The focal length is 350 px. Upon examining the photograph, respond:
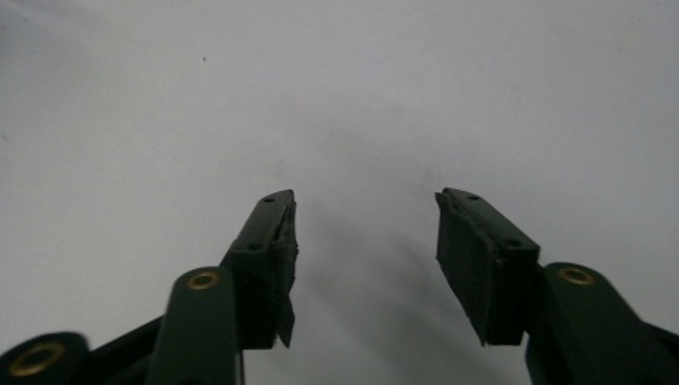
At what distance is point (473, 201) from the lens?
0.284ft

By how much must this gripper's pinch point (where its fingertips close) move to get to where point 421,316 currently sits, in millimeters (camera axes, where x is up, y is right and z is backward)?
(-35, 19, -3)

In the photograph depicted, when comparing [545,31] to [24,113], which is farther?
[545,31]

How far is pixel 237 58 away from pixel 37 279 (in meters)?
0.11

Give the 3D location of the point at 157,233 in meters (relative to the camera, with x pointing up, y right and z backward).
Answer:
(-0.015, -0.065, -0.125)

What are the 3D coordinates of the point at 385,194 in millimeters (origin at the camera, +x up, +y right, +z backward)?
(-1, 17, -132)

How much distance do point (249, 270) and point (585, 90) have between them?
6.41 inches

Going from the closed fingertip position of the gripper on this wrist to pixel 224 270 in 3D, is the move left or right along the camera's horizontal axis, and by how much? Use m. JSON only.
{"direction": "left", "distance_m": 0.031}

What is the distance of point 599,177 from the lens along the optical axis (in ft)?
0.45

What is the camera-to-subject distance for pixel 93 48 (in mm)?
159

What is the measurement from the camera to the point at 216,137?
0.14m

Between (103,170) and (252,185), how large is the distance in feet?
0.19

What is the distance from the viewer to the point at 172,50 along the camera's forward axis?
0.519 ft

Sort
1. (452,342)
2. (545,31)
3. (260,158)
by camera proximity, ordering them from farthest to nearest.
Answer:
(545,31) → (260,158) → (452,342)

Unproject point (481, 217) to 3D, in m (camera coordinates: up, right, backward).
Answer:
(-0.006, 0.032, -0.078)

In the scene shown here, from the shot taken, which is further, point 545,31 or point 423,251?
point 545,31

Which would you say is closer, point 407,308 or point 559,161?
point 407,308

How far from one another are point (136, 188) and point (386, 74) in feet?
0.37

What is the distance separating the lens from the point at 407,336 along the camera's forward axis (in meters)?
0.11

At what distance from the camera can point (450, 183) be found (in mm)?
134

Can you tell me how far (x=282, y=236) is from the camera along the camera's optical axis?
0.249 feet

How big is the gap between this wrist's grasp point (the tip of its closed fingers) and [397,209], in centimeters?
2.1

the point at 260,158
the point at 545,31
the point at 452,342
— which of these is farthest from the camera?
the point at 545,31

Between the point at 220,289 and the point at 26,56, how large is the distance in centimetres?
17.1

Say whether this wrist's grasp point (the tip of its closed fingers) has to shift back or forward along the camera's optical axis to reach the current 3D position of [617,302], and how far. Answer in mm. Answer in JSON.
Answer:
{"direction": "back", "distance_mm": 54}

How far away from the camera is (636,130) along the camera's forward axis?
0.14m
